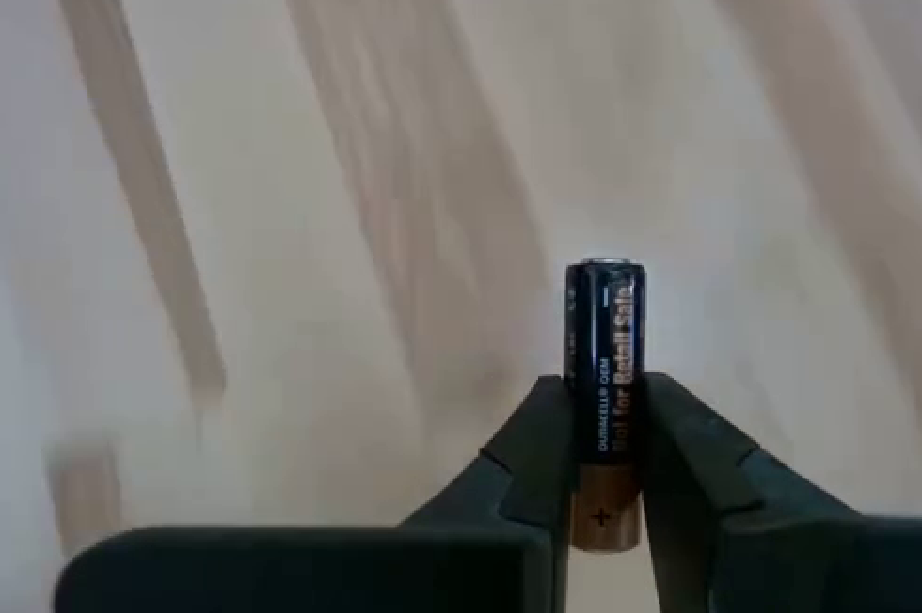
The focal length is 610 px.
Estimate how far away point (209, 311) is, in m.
0.16
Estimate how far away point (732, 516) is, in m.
0.06
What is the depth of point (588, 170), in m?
0.18
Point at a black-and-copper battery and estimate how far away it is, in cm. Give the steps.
Pixel: (604, 281)
Opposite edges: (604, 260), (604, 551)
Size in the image = 551 - 260 = 291 px
True size ~ 4.8 cm
Depth = focal length * true size / size in the image = 610 * 4.8 / 291 = 10.1 cm
